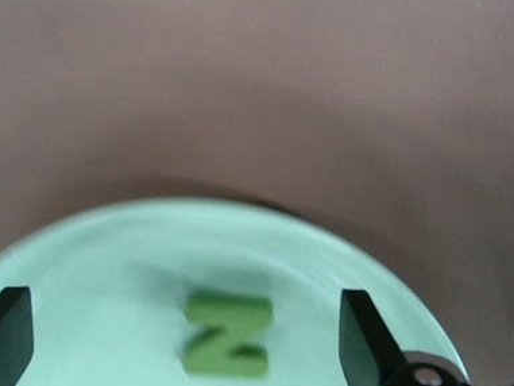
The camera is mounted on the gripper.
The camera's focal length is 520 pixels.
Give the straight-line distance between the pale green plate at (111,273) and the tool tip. The straight-line distance between the gripper tips and the pale green plate at (111,273) is 3.9 centimeters.
